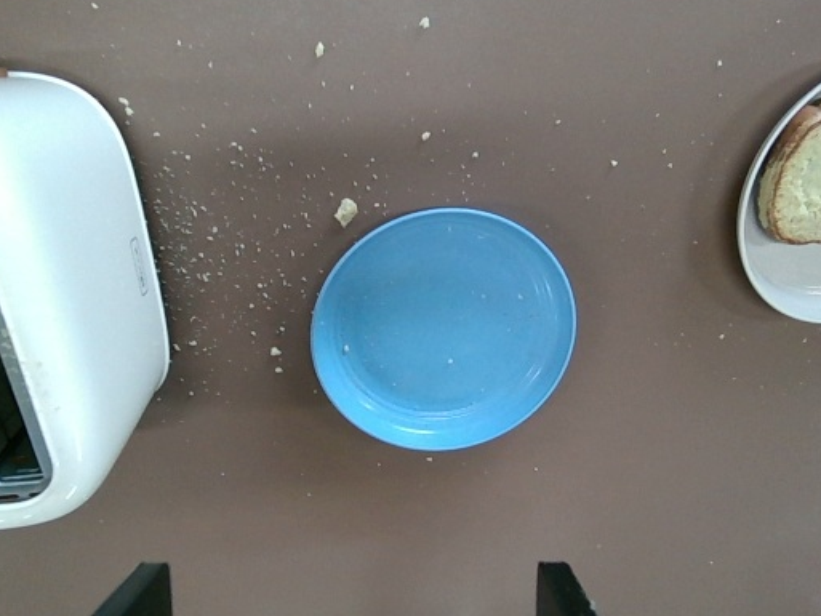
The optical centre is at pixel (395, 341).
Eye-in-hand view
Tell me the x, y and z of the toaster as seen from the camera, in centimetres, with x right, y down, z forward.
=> -17.0, -2.4, 27.8
